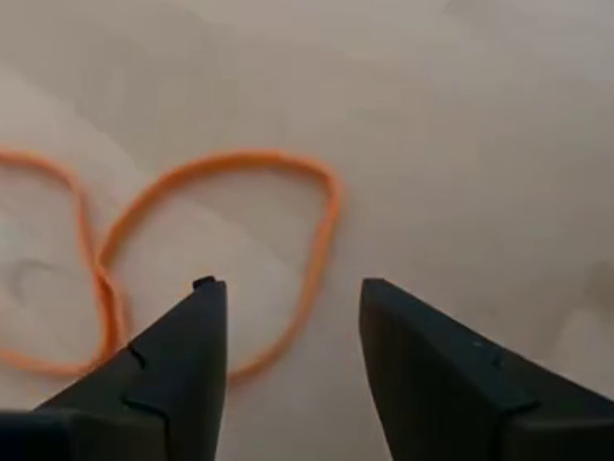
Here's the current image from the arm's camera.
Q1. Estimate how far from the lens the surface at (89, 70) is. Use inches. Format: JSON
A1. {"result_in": 6.1}

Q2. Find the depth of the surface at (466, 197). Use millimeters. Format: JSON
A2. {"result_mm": 149}

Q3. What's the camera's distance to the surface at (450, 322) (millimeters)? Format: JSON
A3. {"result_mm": 87}

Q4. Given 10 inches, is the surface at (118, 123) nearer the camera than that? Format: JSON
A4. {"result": true}

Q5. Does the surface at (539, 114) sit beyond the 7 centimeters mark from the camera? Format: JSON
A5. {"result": true}

